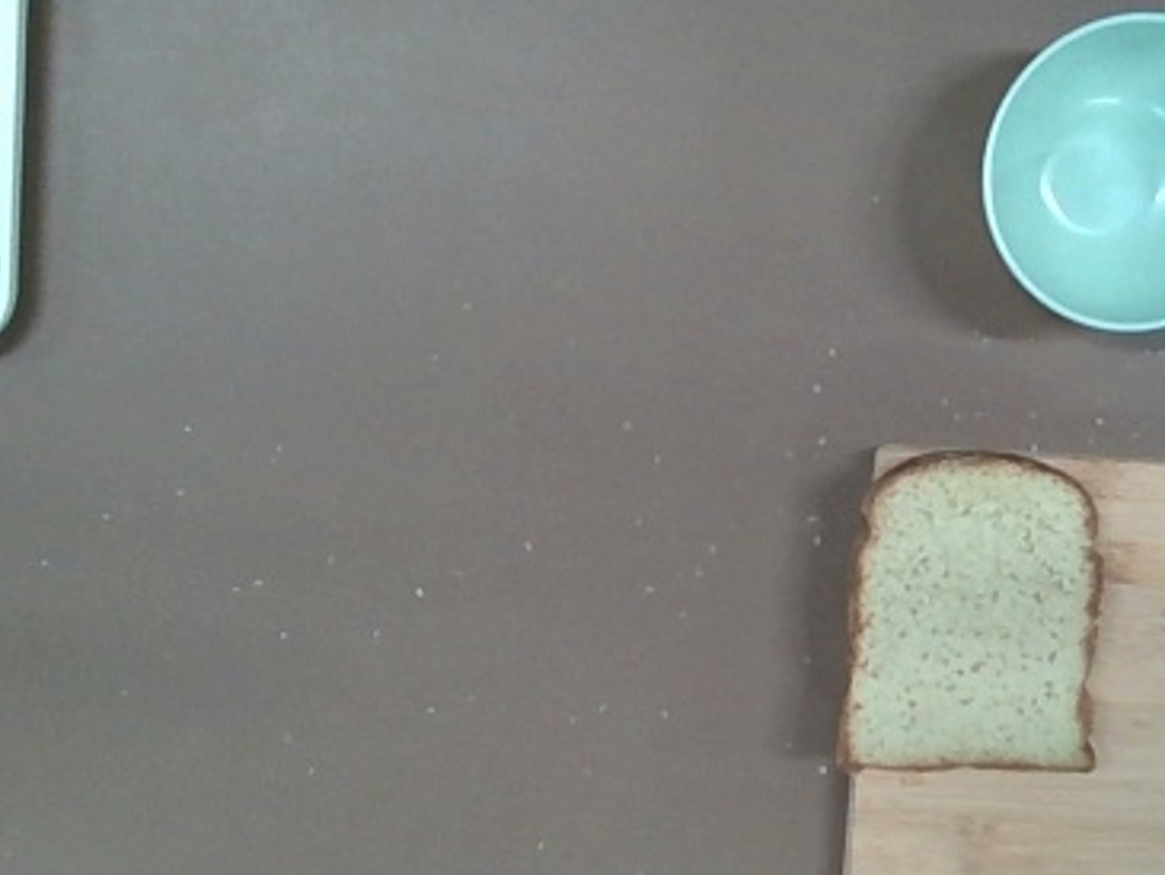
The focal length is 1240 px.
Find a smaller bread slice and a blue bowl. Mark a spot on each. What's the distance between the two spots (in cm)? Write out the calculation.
Smaller bread slice: at (978, 573), depth ≈ 53.0 cm
Blue bowl: at (1141, 145), depth ≈ 50.7 cm
Gap across the image ≈ 18.8 cm
Depth gap = 53.0 - 50.7 = 2.3 cm
Straight-line distance = sqrt(gap across the image^2 + depth gap^2) = sqrt(18.8^2 + 2.3^2) = 18.9 cm
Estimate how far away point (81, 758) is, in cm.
58.3
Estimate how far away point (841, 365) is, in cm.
54.4
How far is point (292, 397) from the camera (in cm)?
54.8
